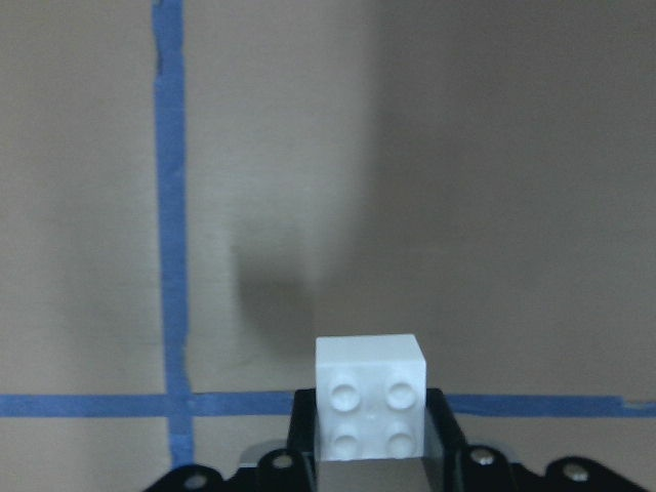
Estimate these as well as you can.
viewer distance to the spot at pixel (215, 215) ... 17 centimetres
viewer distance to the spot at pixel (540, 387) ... 19 centimetres
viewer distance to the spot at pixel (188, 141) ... 16 centimetres
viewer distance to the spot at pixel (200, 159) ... 17 centimetres
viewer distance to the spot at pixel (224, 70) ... 16 centimetres
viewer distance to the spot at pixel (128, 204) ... 17 centimetres
